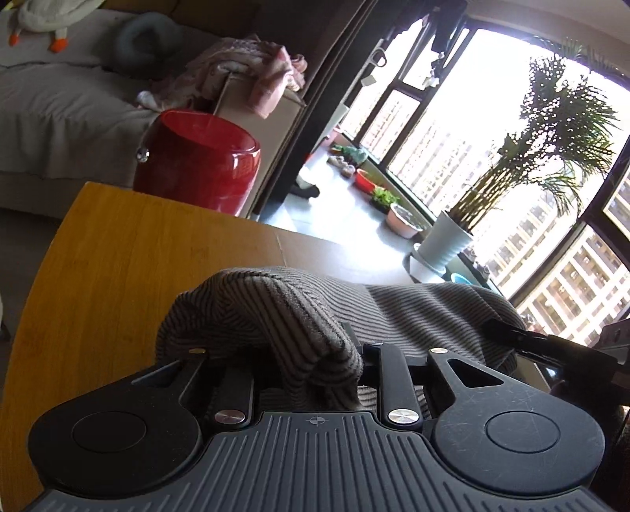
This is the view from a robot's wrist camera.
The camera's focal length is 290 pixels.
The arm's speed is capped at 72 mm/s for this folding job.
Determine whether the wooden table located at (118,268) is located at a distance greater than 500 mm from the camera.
no
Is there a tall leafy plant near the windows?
Yes, a tall leafy plant stands by the windows.
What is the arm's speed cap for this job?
The arm's speed cap is 72 mm/s.
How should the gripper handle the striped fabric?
Pinch a fold and lift gently.
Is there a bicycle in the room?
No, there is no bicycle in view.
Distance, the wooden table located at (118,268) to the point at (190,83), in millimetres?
737 mm
